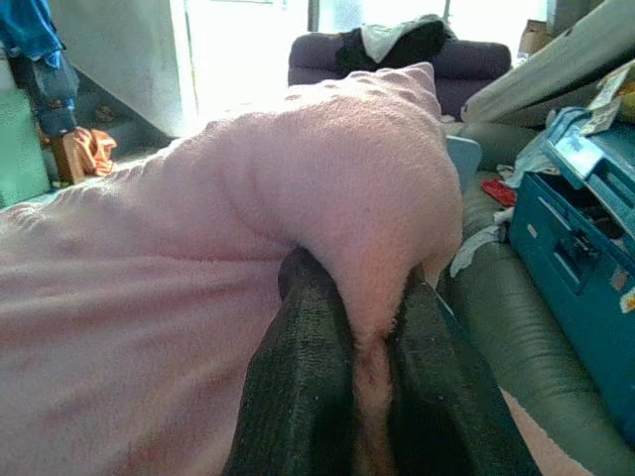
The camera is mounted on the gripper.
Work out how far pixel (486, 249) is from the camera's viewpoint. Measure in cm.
Roughly 100.0 centimeters.

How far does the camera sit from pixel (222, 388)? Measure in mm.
That's 91 millimeters.

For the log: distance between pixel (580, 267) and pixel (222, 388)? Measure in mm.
Around 705 millimeters.

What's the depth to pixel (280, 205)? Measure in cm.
I'd estimate 9.0 centimeters.

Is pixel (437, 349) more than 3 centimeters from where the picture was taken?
Yes.

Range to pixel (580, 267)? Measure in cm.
Estimated at 64.1 centimeters.

